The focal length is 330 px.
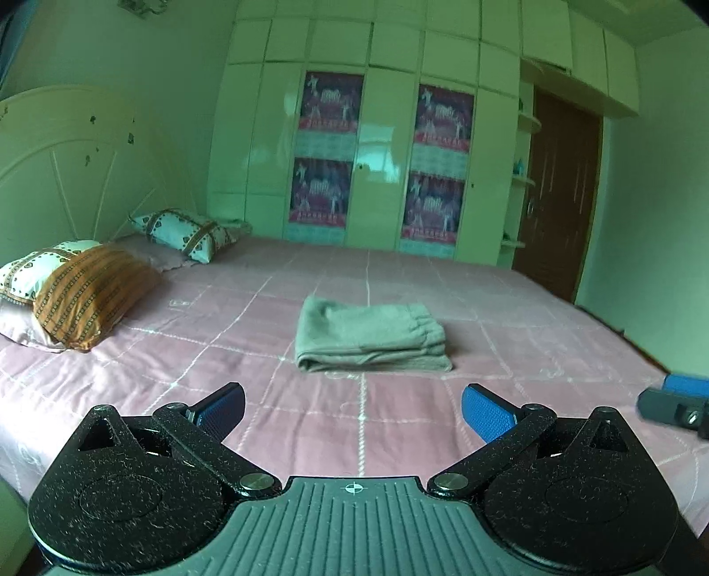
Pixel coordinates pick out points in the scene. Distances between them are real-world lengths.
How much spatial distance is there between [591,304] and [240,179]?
3.187m

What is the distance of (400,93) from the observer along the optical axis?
1.822 meters

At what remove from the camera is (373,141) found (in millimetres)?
1945

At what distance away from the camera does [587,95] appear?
189.0cm

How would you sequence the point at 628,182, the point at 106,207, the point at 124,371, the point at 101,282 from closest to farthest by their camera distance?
the point at 124,371 < the point at 101,282 < the point at 106,207 < the point at 628,182

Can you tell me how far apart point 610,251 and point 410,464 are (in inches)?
121.96

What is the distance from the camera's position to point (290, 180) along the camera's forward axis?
6.677ft

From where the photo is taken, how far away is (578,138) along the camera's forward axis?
7.421 ft

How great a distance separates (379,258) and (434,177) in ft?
3.075

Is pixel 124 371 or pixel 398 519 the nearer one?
pixel 398 519

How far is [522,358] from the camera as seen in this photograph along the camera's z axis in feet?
2.223

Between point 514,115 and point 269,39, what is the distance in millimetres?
1774

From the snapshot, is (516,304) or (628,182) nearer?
(516,304)

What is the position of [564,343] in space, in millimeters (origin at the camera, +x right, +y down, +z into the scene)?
(565, 95, 771)

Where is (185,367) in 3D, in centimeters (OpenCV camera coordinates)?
(-29.0, 10.1, 50.8)

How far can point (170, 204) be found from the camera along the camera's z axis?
150.5cm

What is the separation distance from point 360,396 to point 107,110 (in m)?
1.373

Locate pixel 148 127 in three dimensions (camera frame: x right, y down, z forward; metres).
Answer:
(-0.963, -0.836, 1.152)

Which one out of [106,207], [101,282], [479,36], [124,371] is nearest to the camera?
[124,371]

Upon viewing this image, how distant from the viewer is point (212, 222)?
123.6cm

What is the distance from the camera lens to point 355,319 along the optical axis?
2.355 ft

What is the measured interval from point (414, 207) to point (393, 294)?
1.304 metres

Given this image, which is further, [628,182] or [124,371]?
[628,182]
